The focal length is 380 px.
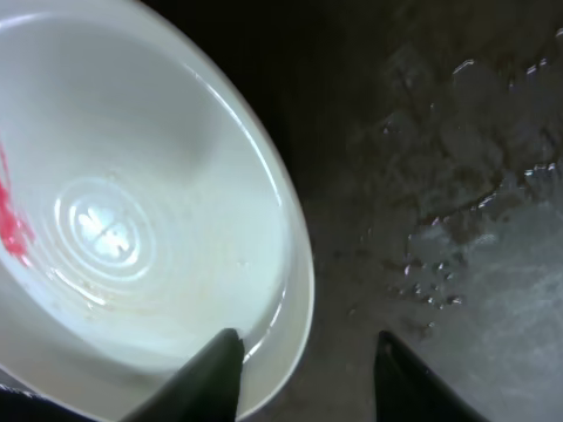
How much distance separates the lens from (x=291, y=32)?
0.114 meters

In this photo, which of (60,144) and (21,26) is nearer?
(21,26)

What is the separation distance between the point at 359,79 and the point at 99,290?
0.477 ft

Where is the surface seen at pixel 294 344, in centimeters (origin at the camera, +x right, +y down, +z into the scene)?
(0.6, 5.2, 15.0)

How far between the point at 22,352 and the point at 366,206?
0.582 ft

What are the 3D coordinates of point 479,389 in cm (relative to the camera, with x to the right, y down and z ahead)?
(7.8, 7.0, 14.4)

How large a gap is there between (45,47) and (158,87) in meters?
0.043

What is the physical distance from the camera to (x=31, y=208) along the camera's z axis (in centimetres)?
17.0

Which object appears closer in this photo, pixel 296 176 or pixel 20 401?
pixel 296 176

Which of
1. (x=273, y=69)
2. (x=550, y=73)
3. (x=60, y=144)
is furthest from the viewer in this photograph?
(x=60, y=144)

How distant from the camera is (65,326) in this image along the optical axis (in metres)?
0.194

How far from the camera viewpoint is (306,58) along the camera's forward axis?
115 mm

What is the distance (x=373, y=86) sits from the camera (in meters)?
0.113

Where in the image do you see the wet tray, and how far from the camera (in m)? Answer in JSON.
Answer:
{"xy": [521, 235], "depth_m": 0.116}

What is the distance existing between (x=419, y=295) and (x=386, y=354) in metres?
0.062

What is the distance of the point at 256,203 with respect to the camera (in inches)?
5.39

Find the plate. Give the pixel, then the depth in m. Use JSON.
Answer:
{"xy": [109, 211], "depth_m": 0.159}

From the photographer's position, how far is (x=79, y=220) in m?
0.165

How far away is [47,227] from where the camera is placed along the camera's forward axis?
172 millimetres
